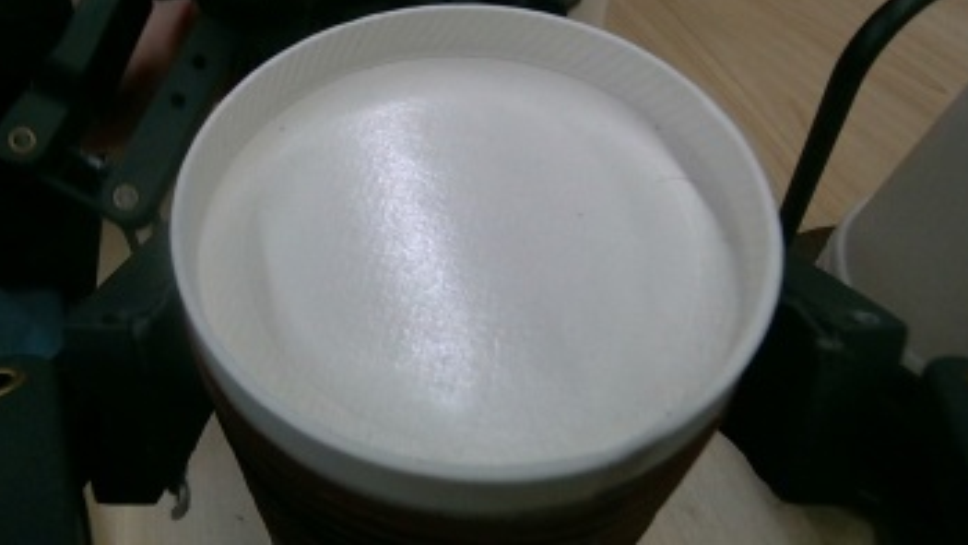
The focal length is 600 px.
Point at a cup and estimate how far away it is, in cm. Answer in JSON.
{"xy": [477, 233], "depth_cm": 8.4}
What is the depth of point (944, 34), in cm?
29.4
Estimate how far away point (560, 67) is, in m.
0.105
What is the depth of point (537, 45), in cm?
10.5
